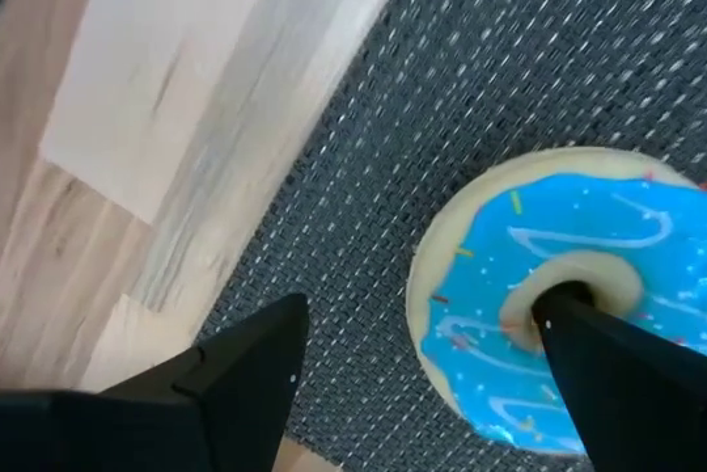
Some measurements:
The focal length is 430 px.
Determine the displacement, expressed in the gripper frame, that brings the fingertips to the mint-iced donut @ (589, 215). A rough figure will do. 0.03 m right / 0.03 m up / 0.01 m back
